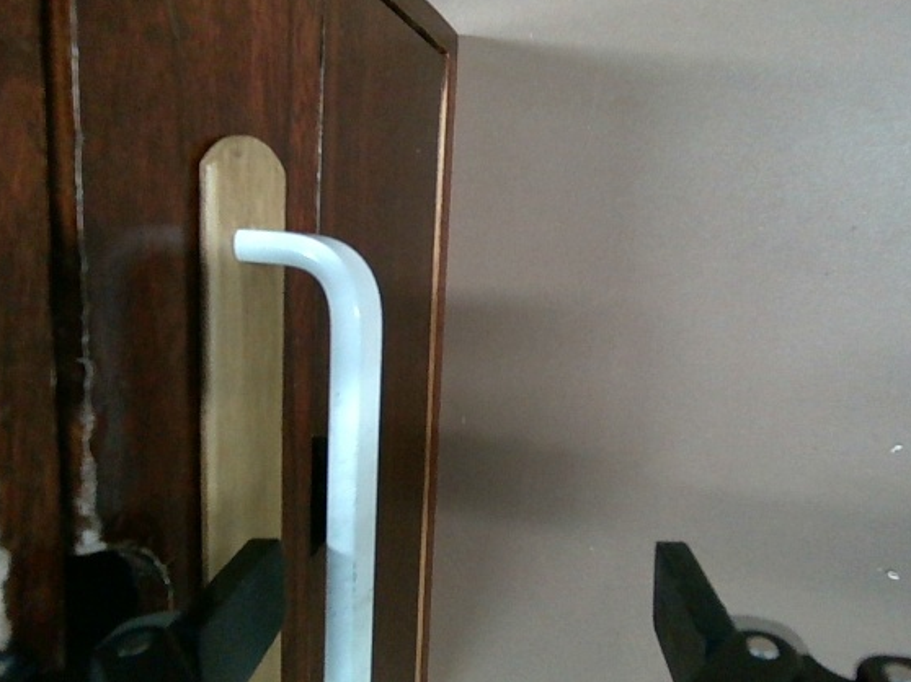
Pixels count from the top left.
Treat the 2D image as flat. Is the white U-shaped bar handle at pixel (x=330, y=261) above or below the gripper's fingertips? Above
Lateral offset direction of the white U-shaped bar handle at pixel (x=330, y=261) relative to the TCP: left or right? Left
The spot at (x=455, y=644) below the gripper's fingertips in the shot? Yes
